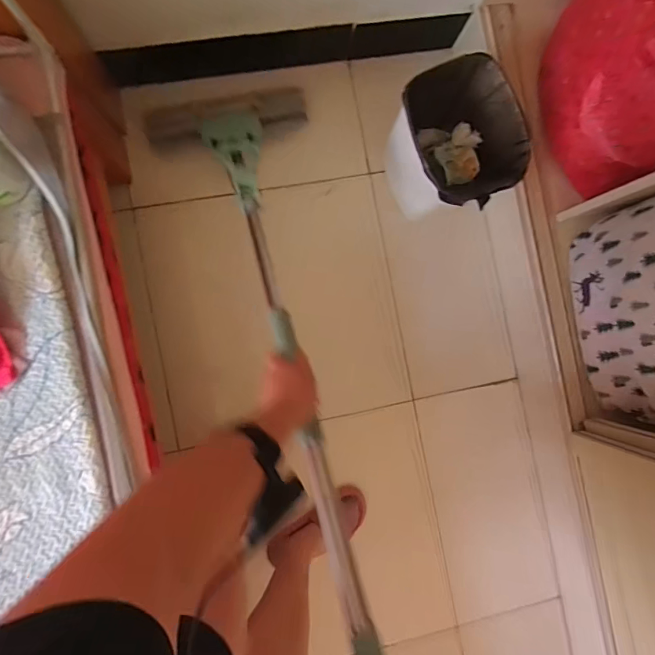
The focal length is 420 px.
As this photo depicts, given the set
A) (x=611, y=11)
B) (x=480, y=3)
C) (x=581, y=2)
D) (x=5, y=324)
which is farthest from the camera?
(x=480, y=3)

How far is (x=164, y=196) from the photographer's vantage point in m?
1.002

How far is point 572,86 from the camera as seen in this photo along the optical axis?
817mm

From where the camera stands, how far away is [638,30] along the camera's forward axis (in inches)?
26.51

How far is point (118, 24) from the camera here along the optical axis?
2.766 ft

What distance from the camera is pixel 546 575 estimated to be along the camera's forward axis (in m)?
1.067

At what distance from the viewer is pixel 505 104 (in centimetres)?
79.8

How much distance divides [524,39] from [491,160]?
310mm

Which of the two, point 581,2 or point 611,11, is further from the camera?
point 581,2

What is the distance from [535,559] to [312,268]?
3.180 ft

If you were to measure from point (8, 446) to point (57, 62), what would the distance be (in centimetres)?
59.3

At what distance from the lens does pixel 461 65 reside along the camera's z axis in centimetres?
81.9

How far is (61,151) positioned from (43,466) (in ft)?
1.612

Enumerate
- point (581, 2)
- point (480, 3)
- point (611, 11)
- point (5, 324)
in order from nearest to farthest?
point (5, 324), point (611, 11), point (581, 2), point (480, 3)

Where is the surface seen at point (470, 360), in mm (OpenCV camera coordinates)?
(386, 90, 1124)

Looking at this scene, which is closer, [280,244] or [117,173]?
[117,173]

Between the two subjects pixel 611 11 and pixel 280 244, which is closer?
pixel 611 11

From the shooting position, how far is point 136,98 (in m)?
0.942

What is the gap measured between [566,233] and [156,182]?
943 millimetres

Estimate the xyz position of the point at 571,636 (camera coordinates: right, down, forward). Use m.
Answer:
(0.604, 0.763, 1.032)

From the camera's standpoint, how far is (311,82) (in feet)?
3.328

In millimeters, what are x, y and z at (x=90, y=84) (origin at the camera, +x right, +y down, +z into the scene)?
(-482, -495, 849)

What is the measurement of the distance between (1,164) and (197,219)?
0.483m
